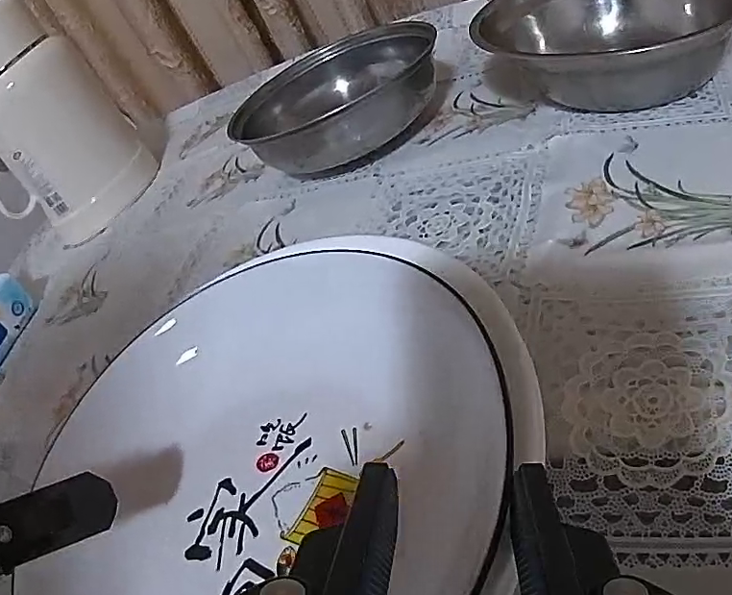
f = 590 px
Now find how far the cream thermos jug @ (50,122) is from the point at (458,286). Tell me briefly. Looks like 18.2 in.
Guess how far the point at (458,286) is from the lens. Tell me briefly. It's roughly 6.5 in from the lens.
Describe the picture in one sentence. A gripper is over a large white plate with black writing and a colorful drawing, on a table with a lacy floral tablecloth, with two metal bowls and a cream jug behind it.
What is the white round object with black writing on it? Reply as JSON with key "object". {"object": "plate"}
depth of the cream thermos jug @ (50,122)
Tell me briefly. Around 18.4 in.
